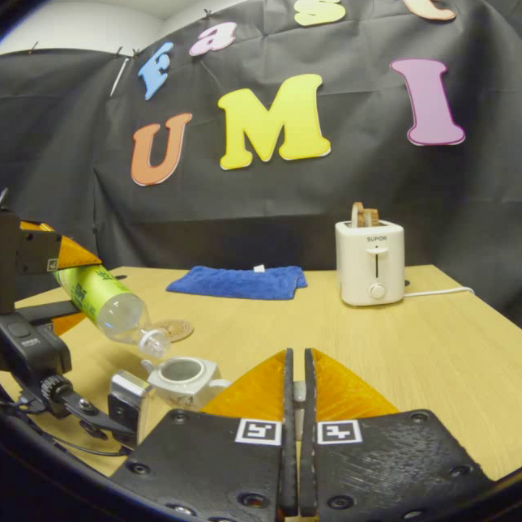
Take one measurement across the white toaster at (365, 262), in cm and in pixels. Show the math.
Actual size ≈ 12.8 cm
Opposite edges: (336, 264), (403, 261)
Apparent size = √((403 - 336)² + (264 - 261)²) = 67 px
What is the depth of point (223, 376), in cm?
29.3
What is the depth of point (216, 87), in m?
0.79
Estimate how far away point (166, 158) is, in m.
0.89
